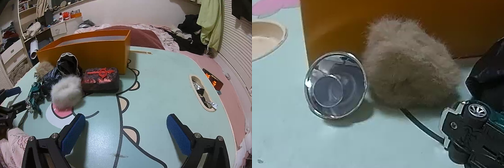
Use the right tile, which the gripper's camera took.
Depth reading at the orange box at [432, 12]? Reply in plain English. About 16.1 centimetres.
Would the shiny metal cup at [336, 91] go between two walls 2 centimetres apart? no
